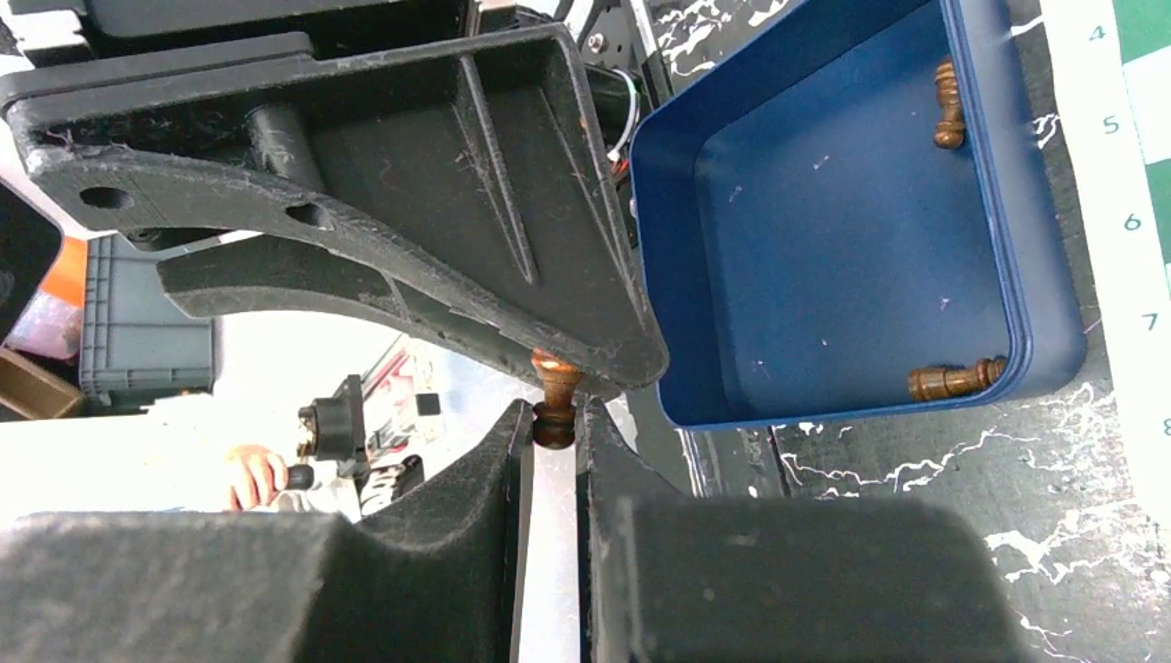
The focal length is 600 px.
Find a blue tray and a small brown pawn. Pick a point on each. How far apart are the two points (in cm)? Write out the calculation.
Blue tray: pixel (855, 256), depth ≈ 30.4 cm
Small brown pawn: pixel (949, 130), depth ≈ 25.8 cm
Offset across the image ≈ 5.3 cm
Depth offset = 30.4 - 25.8 = 4.6 cm
Total distance = sqrt(offset across the image^2 + depth offset^2) = sqrt(5.3^2 + 4.6^2) = 7.0 cm
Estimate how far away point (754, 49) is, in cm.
29.2
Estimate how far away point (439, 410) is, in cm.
78.3
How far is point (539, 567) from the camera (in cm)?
52.1
